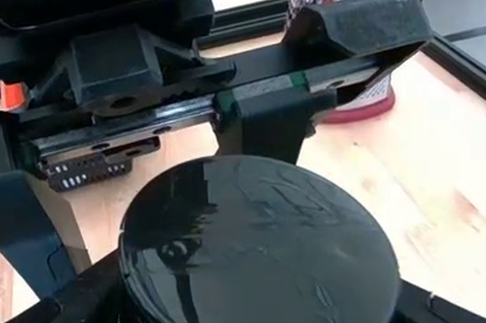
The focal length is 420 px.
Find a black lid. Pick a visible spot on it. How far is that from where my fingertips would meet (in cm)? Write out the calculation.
Where the fingertips would meet: pixel (222, 261), depth ≈ 10.9 cm
Black lid: pixel (261, 270), depth ≈ 7.1 cm
Ahead = object depth - fingertip depth = 7.1 - 10.9 = -3.8 cm
Right of the fingertips ≈ 0.3 cm
Down from the fingertips ≈ -0.5 cm
Distance = √(ahead² + right² + down²) = √((-3.8)² + 0.3² + (-0.5)²) = 3.8 cm
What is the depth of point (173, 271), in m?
0.071
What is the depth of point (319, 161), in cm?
41.5
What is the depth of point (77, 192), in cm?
43.1
